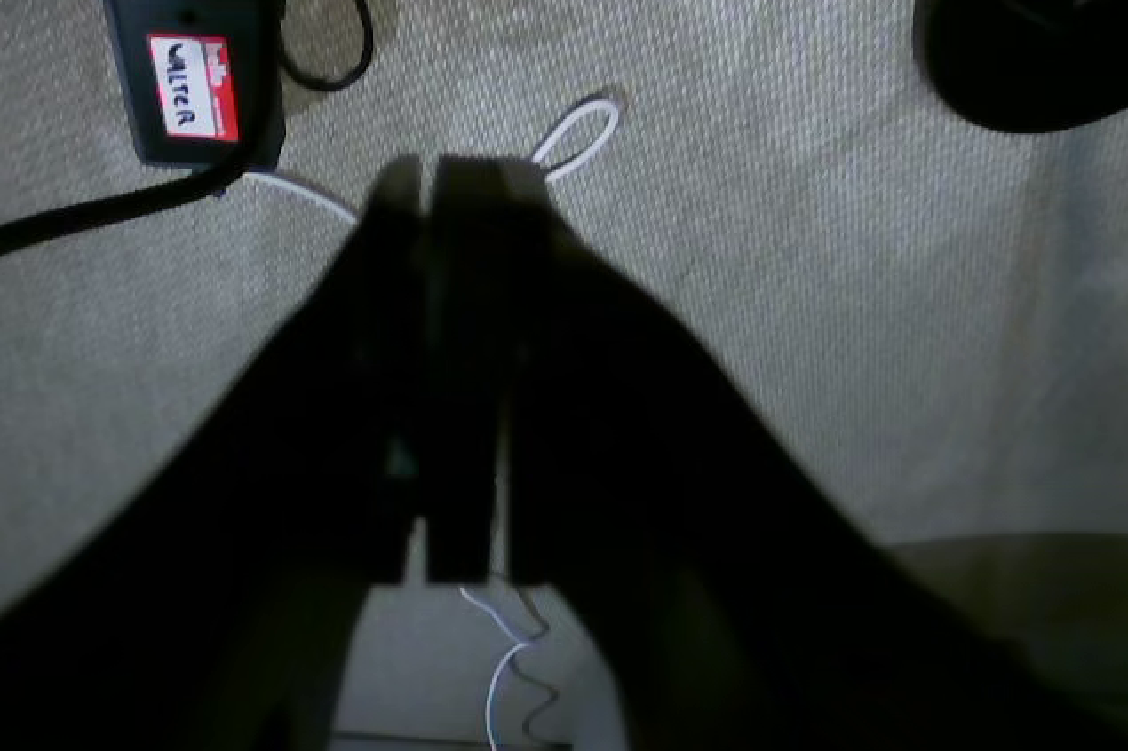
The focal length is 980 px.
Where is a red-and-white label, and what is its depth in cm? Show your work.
Pixel: (187, 57)
Opposite edges: (185, 36), (204, 139)
Span in pixels = sqrt((204 - 185)^2 + (139 - 36)^2) = 105 px
Actual span ≈ 5.7 cm
Depth = focal length * actual span / span in pixels = 980 * 5.7 / 105 = 53.2 cm
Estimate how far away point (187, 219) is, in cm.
61.3
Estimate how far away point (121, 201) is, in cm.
60.3
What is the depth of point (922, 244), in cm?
63.8
